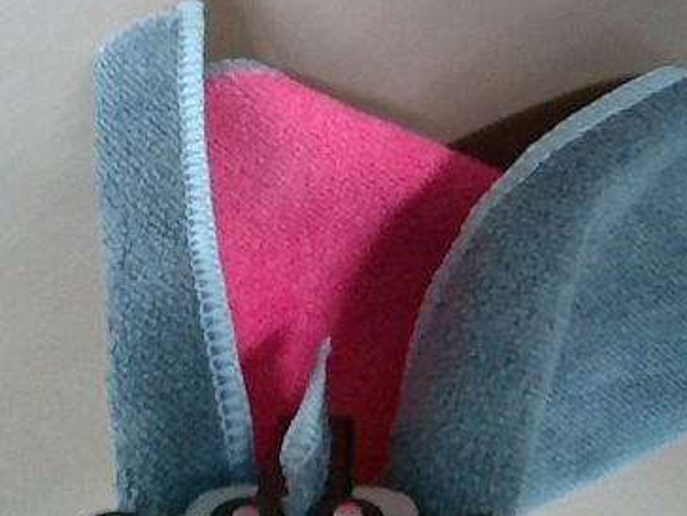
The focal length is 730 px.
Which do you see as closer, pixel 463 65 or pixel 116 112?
pixel 116 112

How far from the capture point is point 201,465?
5.76 inches

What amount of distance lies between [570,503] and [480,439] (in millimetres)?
149

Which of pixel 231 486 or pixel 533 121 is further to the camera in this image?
pixel 533 121

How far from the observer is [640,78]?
18.0cm

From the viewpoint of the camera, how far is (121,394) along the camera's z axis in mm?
150

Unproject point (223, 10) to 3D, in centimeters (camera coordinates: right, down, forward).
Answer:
(-3.0, -6.2, 17.8)

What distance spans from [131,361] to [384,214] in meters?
0.071

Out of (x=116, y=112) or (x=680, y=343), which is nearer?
(x=116, y=112)

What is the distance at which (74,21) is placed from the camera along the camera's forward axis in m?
0.180

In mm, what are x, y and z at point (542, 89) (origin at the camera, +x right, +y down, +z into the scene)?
(53, -45, 191)

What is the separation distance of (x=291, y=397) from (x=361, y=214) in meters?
0.048

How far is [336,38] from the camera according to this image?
0.599 feet

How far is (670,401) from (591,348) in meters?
0.029

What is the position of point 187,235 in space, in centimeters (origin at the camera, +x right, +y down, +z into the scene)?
(-3.2, -0.5, 15.4)

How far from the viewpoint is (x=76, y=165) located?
0.199 m

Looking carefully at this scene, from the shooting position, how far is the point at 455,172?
0.187 meters

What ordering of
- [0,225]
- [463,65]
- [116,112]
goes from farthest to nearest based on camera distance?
1. [0,225]
2. [463,65]
3. [116,112]

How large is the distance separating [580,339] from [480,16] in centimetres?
8.8

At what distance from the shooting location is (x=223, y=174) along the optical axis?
179 millimetres

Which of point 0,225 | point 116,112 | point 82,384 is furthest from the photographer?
point 82,384

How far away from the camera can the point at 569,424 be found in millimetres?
198

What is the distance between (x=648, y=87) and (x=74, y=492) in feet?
0.742
